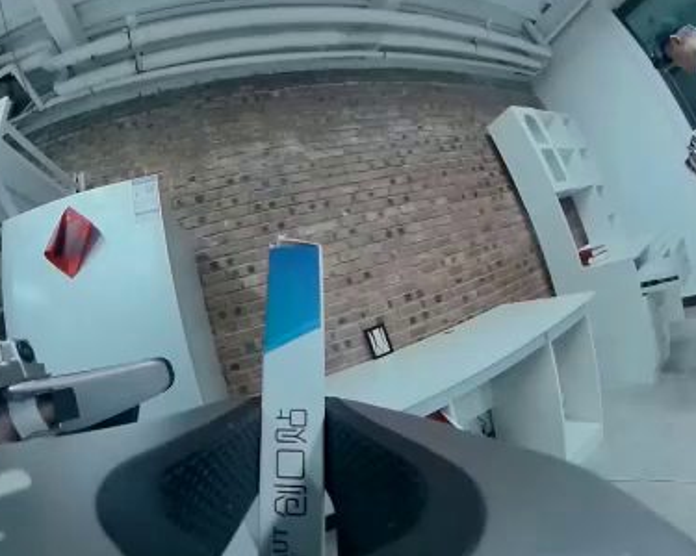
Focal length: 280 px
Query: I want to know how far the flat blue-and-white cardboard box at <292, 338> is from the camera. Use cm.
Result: 10.6 cm
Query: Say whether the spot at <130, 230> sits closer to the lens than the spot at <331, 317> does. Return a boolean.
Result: true
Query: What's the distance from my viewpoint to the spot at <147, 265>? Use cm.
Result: 58.0 cm
